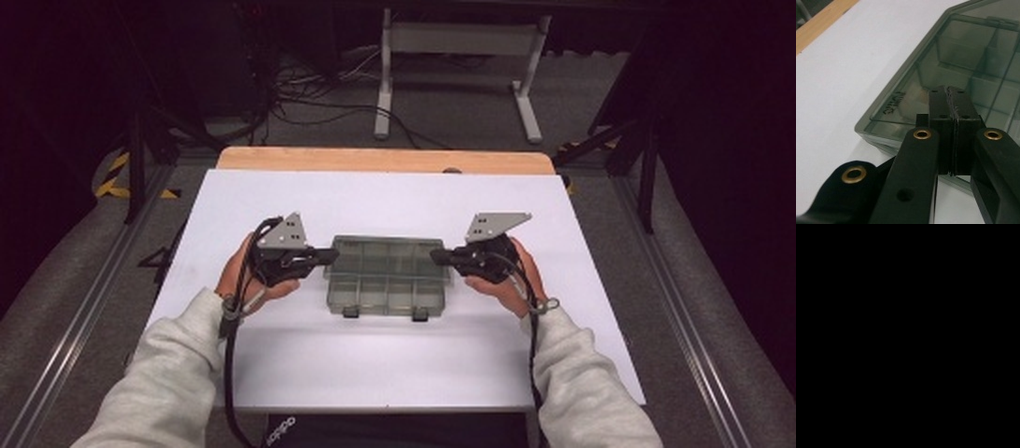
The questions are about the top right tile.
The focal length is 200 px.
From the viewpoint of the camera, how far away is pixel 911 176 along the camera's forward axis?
5.8 cm

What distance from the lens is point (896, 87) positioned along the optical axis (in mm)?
207

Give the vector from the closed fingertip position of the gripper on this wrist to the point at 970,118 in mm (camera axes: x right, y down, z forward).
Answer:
(3, 1, -29)

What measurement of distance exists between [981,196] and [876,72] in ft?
0.809

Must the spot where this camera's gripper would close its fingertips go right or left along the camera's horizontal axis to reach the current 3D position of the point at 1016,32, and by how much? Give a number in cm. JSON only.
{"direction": "right", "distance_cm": 10.4}

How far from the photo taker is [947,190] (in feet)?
0.596

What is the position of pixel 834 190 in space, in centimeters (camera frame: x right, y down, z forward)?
(-2.0, 2.2, 5.8)

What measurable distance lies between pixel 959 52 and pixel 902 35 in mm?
128

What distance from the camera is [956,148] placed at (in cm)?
8.4

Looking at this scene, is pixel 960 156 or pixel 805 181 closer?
pixel 960 156

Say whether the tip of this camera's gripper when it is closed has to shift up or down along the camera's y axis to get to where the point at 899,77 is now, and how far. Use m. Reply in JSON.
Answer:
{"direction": "up", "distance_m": 0.039}

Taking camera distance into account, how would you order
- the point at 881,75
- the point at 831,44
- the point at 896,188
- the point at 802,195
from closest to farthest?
the point at 896,188 → the point at 802,195 → the point at 881,75 → the point at 831,44

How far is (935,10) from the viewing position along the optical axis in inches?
13.86

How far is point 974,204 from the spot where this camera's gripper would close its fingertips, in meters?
0.105

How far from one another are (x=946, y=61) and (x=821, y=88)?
0.176 metres

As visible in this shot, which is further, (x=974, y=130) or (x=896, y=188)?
(x=974, y=130)

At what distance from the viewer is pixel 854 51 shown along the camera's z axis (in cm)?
32.9

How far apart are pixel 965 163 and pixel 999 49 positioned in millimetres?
174

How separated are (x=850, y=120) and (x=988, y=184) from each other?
0.679 feet

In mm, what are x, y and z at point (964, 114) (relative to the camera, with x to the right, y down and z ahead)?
(24, 1, 84)

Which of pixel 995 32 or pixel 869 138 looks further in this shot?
pixel 995 32

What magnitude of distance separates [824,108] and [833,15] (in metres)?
0.272

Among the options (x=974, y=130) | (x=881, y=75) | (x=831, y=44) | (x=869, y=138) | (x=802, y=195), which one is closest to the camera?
(x=974, y=130)

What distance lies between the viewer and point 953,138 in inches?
3.34

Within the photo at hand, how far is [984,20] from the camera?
24.3 centimetres

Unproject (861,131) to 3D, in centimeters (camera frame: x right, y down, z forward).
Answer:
(-4.0, 1.7, 18.6)

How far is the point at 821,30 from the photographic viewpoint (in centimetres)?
42.6
